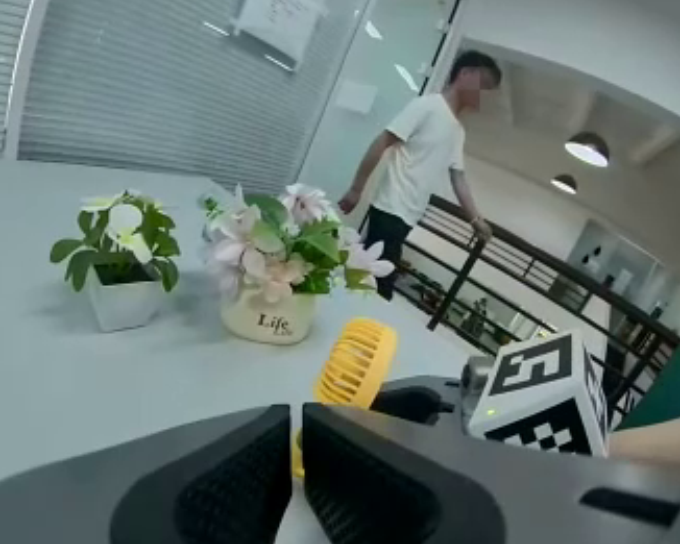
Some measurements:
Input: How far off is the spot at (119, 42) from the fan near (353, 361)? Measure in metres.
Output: 0.901 m
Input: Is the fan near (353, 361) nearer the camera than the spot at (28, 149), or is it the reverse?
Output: The fan near (353, 361)
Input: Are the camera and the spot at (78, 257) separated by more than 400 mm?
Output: No
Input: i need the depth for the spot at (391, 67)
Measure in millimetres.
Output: 1586 mm
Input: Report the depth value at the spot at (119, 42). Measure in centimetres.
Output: 55.2 cm
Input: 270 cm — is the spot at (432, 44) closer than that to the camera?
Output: Yes
